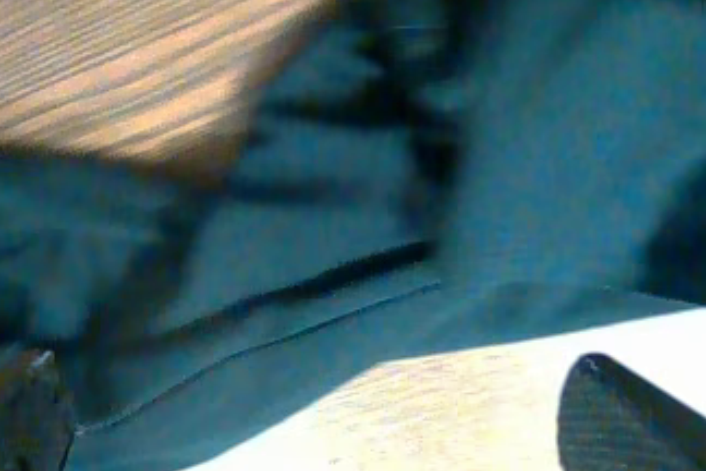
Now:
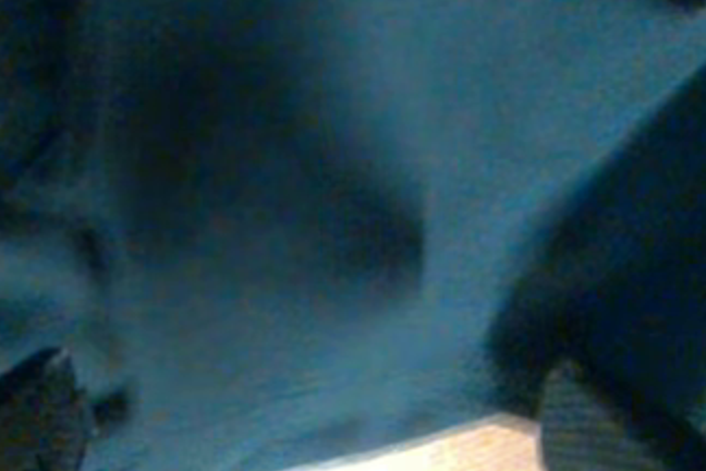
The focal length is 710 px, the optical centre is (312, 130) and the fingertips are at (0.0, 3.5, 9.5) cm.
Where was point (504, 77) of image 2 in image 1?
[694, 80]
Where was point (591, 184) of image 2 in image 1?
out of view
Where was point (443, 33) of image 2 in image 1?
[669, 49]
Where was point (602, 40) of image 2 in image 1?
out of view
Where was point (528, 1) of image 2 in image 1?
out of view
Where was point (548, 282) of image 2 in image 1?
[689, 212]
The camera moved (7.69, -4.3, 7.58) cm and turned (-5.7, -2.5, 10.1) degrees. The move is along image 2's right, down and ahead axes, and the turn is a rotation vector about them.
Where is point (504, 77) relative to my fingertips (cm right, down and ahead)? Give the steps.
Match in image 1: (694, 80)
Lens distortion: small
Corrected for the turn = (694, 80) rotated by (5.7, 2.5, -10.1) degrees = (720, -66)
Disparity in x = 720 - 504 = 216 px
Pixels from centre = 720 - 312 = 408 px
Depth = (focal length · move right - pixels from centre · move ahead) / disparity = (710 · 7.69 - 408 · 7.58) / 216 = (5459.9 - 3092.64) / 216 = 2367.26 / 216 = 11.0 cm
Right of the camera = (x - centre x) · depth / focal length = (504 - 312) · 11.0 / 710 = 3.0 cm
Down from the camera = (y - centre y) · depth / focal length = (77 - 130) · 11.0 / 710 = -0.8 cm
From the fingertips = (right, down, depth) - fingertips = (3.0, -0.8, 11.0) - (0.0, 3.5, 9.5) = (3.0, -4.3, 1.5) cm
Between the fingers? no
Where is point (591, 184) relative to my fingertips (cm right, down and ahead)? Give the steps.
Match in image 1: out of view, so can't triangulate
Depth ≈ 11.7 cm
Right of the camera = (x - centre x) · depth / focal length = (591 - 312) · 11.7 / 710 = 4.6 cm
Down from the camera = (y - centre y) · depth / focal length = (184 - 130) · 11.7 / 710 = 0.9 cm
From the fingertips = (right, down, depth) - fingertips = (4.6, 0.9, 11.7) - (0.0, 3.5, 9.5) = (4.6, -2.6, 2.2) cm
Between the fingers? no
